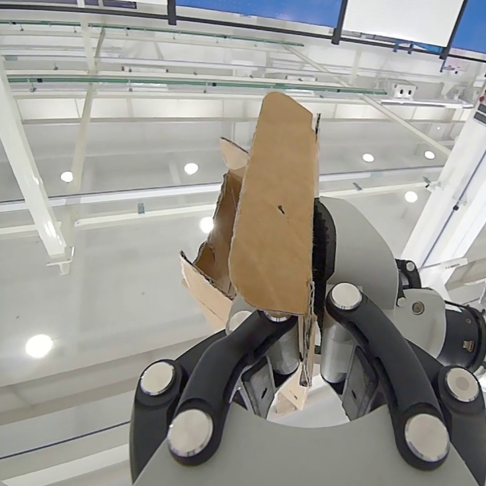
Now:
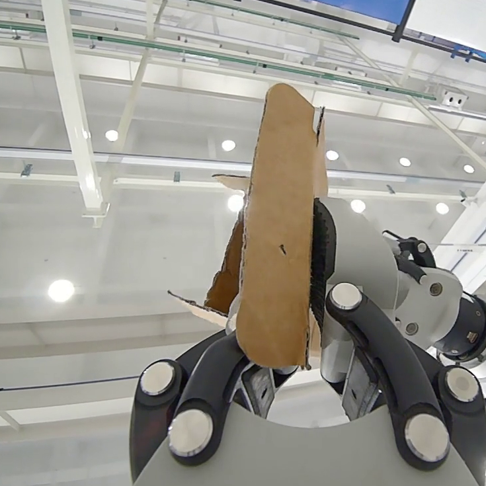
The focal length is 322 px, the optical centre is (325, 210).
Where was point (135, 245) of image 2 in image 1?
[108, 286]
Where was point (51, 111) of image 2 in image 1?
out of view
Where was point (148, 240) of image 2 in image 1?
[121, 278]
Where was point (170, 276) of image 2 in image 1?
[151, 311]
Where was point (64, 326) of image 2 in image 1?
[47, 381]
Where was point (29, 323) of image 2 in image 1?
[10, 384]
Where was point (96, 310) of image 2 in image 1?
[79, 359]
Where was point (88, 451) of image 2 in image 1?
out of view
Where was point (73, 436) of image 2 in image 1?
out of view
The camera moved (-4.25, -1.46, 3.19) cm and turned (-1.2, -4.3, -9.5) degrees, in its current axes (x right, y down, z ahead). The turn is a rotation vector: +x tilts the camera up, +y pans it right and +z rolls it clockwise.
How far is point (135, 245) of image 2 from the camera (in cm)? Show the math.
Match in image 1: (108, 286)
Lens distortion: small
With the camera's turn undone = (108, 286) rotated by (1.2, 4.3, 9.5) degrees = (134, 243)
Disparity in y = 243 - 245 = -2 px, too small to triangulate
Depth: about 352.7 cm
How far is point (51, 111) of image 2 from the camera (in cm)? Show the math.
Match in image 1: out of view, so can't triangulate
Depth: about 391.2 cm
